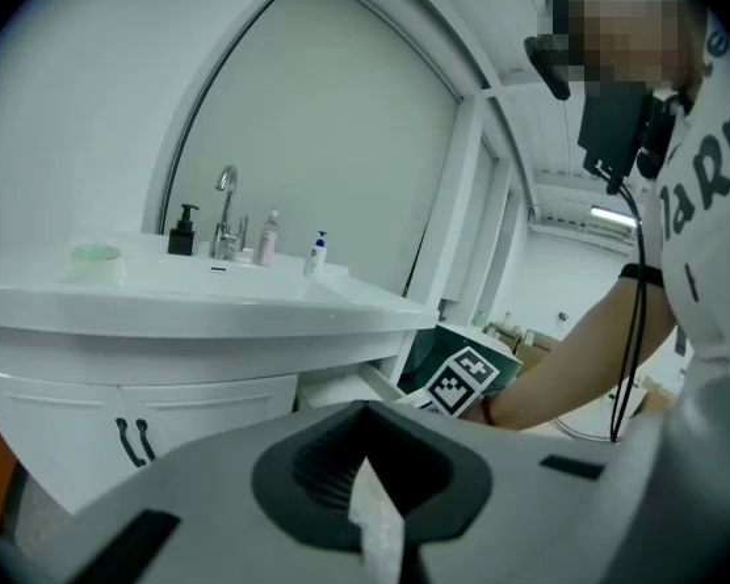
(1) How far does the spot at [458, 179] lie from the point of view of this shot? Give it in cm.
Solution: Roughly 133.9 centimeters.
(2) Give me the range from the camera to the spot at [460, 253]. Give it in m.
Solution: Roughly 1.900 meters.
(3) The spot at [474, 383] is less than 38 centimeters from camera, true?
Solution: Yes.
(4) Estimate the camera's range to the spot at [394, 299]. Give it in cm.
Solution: Roughly 55.9 centimeters.
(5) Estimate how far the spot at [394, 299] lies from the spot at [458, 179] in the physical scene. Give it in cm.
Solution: Roughly 134.9 centimeters.
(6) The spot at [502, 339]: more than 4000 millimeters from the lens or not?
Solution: No.
